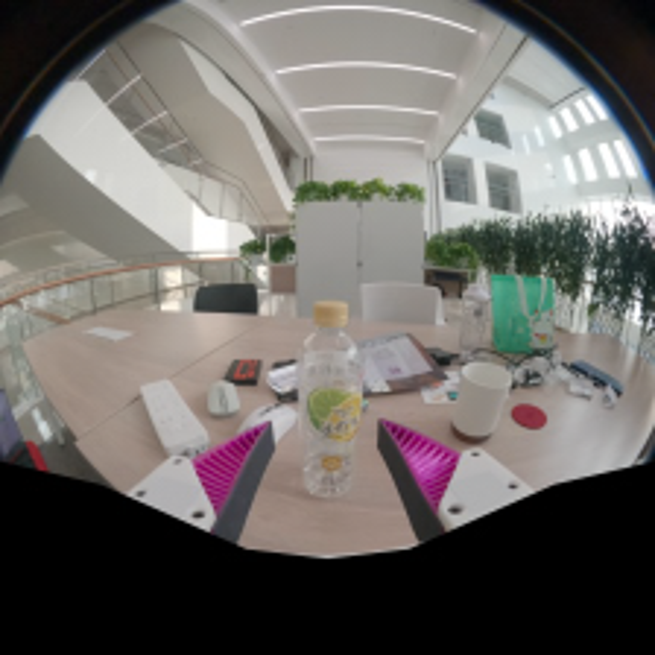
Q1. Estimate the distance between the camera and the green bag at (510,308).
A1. 0.65m

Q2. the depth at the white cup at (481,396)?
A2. 0.30m

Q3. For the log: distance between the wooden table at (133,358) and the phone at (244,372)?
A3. 0.44m

